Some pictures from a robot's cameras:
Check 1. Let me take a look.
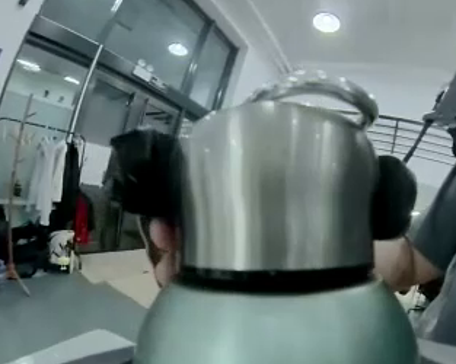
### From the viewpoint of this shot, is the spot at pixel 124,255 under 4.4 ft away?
no

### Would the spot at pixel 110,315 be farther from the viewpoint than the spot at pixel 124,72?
no

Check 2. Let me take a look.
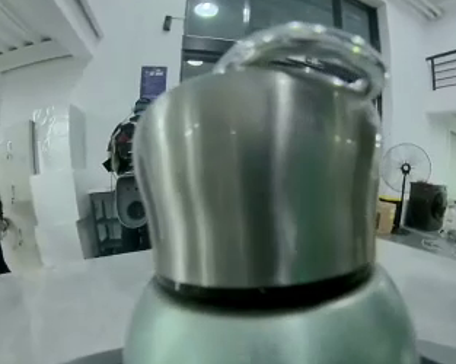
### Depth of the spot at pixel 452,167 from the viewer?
13.2 ft

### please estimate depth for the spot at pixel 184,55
9.9 ft

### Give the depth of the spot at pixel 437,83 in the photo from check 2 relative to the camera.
11.4 ft

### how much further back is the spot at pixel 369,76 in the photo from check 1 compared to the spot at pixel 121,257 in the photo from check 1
4.1 ft

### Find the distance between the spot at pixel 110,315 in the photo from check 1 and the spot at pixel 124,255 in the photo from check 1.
5.5 ft

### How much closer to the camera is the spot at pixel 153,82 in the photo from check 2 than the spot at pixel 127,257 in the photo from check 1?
1.7 ft

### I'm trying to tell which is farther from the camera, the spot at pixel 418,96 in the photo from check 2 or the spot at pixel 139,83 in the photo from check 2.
the spot at pixel 418,96 in the photo from check 2

